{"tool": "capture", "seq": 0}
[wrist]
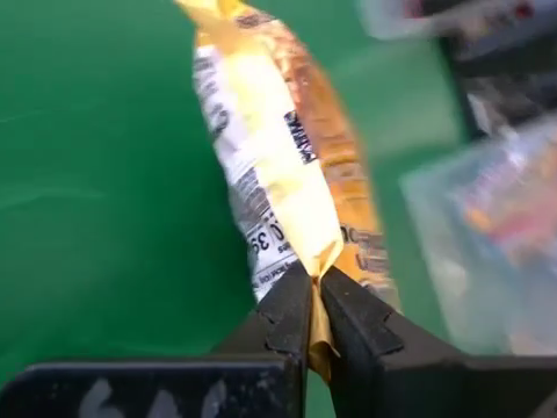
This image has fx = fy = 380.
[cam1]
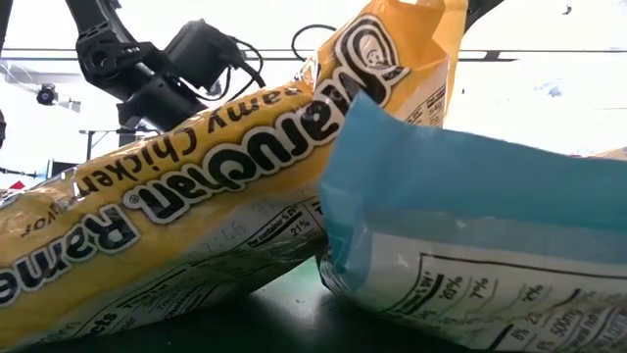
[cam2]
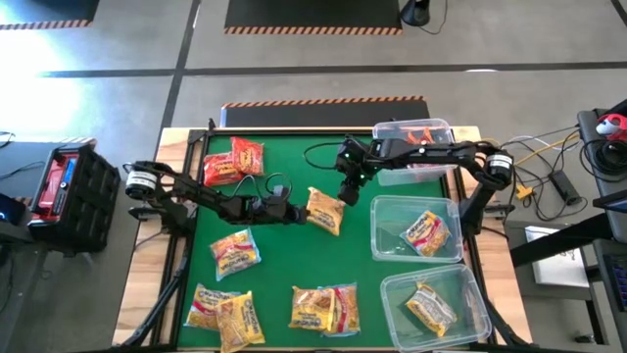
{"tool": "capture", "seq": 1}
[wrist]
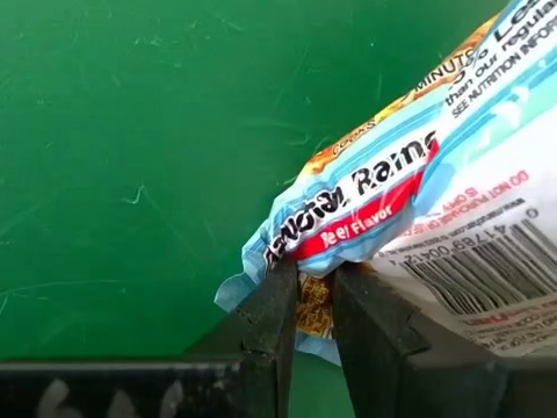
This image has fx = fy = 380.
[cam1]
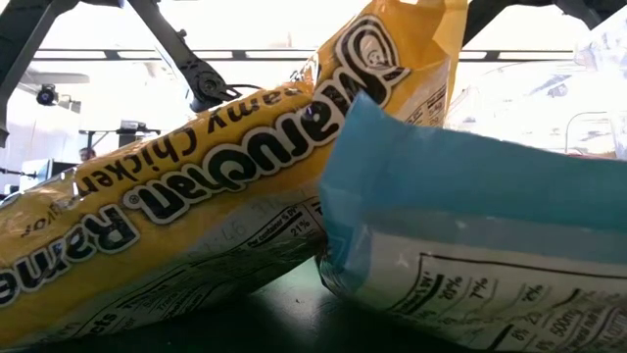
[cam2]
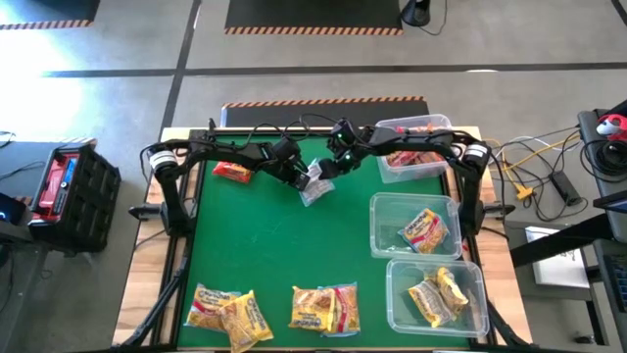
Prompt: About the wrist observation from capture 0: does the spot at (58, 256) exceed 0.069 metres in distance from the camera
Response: Yep

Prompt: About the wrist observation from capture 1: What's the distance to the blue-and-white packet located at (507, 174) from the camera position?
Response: 0.074 metres

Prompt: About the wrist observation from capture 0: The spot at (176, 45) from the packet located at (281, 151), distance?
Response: 0.093 metres

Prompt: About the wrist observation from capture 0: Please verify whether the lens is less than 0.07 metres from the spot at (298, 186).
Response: Nope

